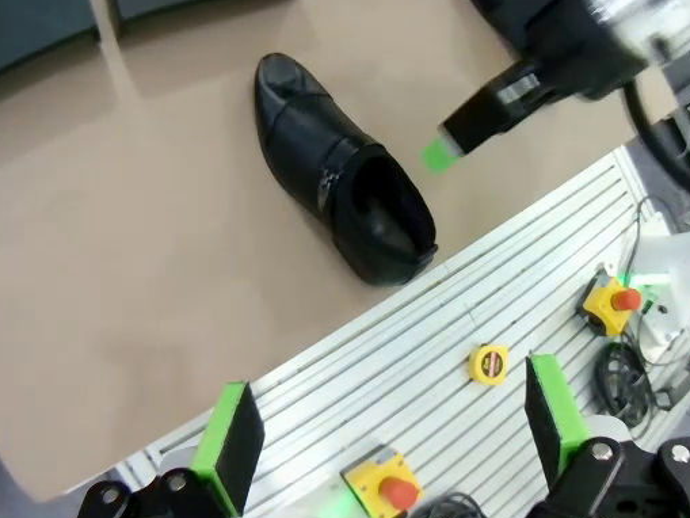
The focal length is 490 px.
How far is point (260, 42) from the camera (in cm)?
51.7
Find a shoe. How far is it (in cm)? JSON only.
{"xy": [342, 175], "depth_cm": 43.7}
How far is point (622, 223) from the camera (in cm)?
90.4
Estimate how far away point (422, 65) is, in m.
0.602
